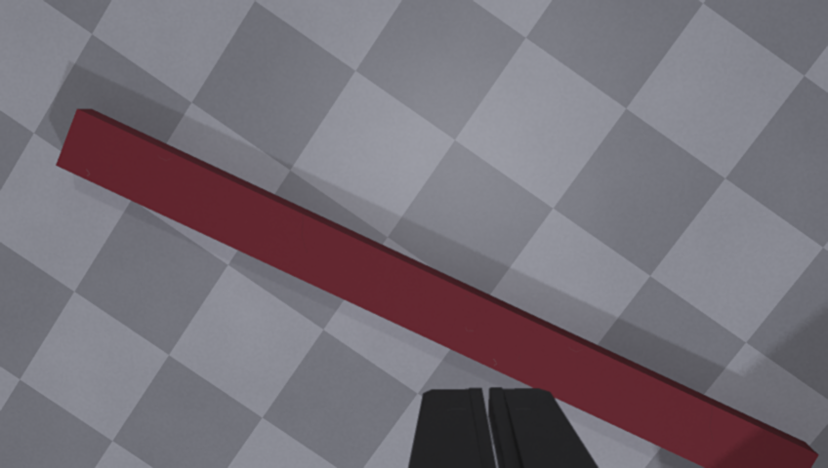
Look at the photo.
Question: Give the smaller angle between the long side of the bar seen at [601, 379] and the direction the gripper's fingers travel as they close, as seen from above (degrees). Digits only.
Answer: 25

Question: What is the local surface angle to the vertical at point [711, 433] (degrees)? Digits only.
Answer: 90

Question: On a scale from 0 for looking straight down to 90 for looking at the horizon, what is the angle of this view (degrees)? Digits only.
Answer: 10

